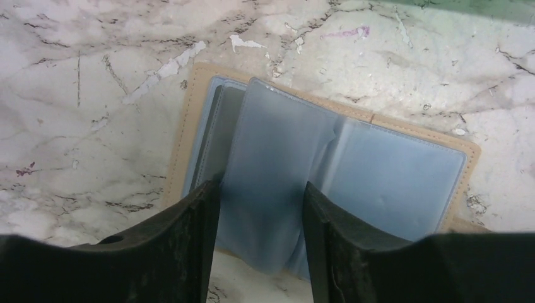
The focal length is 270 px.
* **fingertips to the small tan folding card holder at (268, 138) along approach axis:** 20 mm
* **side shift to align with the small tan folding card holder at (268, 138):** 5 mm to the right
